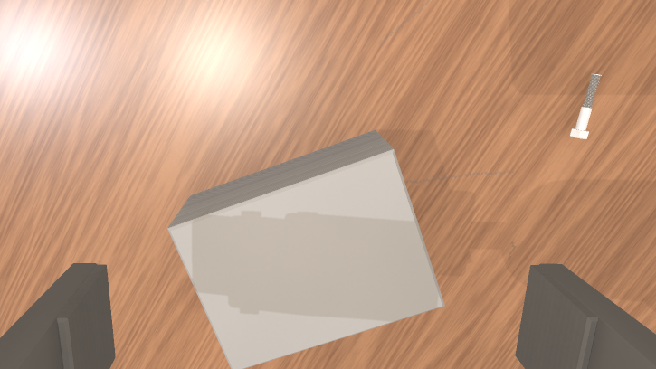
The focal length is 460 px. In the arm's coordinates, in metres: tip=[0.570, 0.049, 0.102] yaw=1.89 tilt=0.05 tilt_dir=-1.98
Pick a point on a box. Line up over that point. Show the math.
Box: at (307, 251)
Going straight down, the gripper lands at: (313, 254)
Error right in the picture ~ -0.002 m
Error up in the picture ~ 0.001 m
Picture right, in the arm's axes = (cos(yaw), sin(yaw)) = (cos(1.89), sin(1.89)) = (-0.314, 0.949)
Picture up, in the arm's axes = (-sin(yaw), cos(yaw)) = (-0.949, -0.314)
Move = error right * picture right + error up * picture up = -0.002 * (-0.314, 0.949) + 0.001 * (-0.949, -0.314) = (0.000, -0.002) m
Goal = tip + move = (0.570, 0.049) + (0.000, -0.002) = (0.570, 0.047) m
Length of the move = sqrt(0.000**2 + (-0.002)**2) = 0.002 m
Lined up to begin with (within 0.02 m)? 0.002 < 0.02, so yes
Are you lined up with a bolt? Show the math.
Bolt: at (585, 109)
Going straight down, the gripper lands at: (313, 254)
Error right in the picture ~ 0.086 m
Error up in the picture ~ 0.037 m
Picture right, in the arm's axes = (cos(yaw), sin(yaw)) = (cos(1.89), sin(1.89)) = (-0.314, 0.949)
Picture up, in the arm's axes = (-sin(yaw), cos(yaw)) = (-0.949, -0.314)
Move = error right * picture right + error up * picture up = 0.086 * (-0.314, 0.949) + 0.037 * (-0.949, -0.314) = (-0.062, 0.070) m
Goal = tip + move = (0.570, 0.049) + (-0.062, 0.070) = (0.508, 0.119) m
Length of the move = sqrt((-0.062)**2 + 0.070**2) = 0.094 m
Lined up (within 0.02 m)? 0.094 >= 0.02, so no
